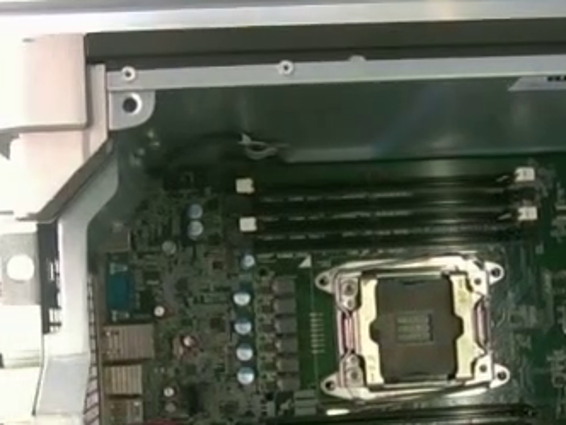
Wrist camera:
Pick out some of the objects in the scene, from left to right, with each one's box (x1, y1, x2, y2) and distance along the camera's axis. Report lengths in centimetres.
1. black cable: [147, 130, 285, 174]; 31.3 cm
2. silver CPU socket: [315, 254, 510, 401]; 36.0 cm

